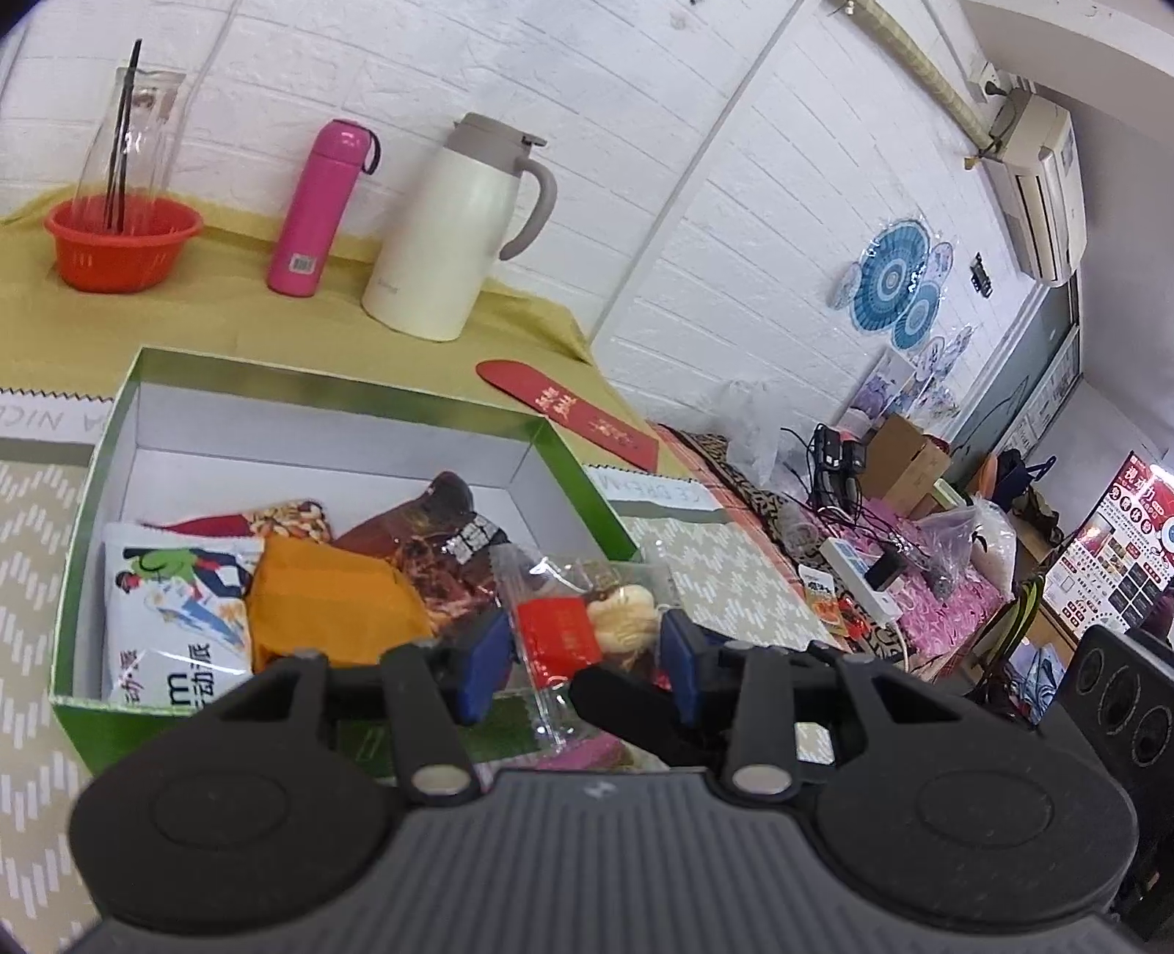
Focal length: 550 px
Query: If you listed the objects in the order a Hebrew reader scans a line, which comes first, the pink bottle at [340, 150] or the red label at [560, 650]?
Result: The red label.
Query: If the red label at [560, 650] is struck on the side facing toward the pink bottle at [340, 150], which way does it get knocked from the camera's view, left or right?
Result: Right.
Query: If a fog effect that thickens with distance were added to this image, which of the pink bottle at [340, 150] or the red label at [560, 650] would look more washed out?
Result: The pink bottle.
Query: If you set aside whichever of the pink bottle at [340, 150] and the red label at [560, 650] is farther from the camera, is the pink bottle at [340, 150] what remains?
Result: No.
